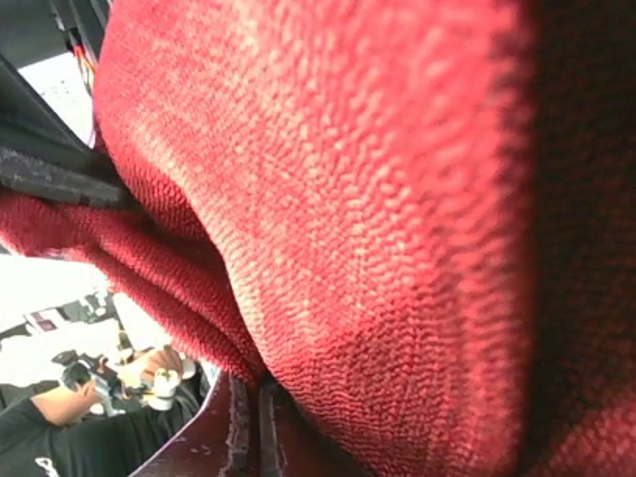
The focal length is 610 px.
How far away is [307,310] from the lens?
0.086 metres

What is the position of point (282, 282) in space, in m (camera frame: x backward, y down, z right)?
(-0.088, 0.007, -0.005)

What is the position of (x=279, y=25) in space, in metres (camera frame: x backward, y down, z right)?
(-0.062, -0.021, -0.004)

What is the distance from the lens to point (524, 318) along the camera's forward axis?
66 mm

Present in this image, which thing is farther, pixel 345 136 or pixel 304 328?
pixel 304 328

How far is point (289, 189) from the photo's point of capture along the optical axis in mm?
77

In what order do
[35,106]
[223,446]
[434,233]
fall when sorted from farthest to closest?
[35,106], [223,446], [434,233]

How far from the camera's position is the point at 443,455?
3.30 inches

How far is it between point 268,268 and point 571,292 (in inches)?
1.63

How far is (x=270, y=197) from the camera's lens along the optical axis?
81 millimetres

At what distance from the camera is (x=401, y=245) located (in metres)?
0.067

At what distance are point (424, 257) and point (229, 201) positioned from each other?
0.112ft

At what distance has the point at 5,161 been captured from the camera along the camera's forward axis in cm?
12.6

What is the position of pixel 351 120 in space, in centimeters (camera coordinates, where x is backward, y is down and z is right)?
(-6.2, -1.2, 0.3)

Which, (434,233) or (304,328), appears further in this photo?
(304,328)

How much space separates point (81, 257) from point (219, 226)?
0.054 metres

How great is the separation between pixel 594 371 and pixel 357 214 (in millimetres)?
30

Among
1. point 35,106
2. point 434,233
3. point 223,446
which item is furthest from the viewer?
point 35,106

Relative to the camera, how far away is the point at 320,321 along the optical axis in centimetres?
8.5

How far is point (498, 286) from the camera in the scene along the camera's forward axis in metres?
0.064

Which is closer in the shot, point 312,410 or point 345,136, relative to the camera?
point 345,136
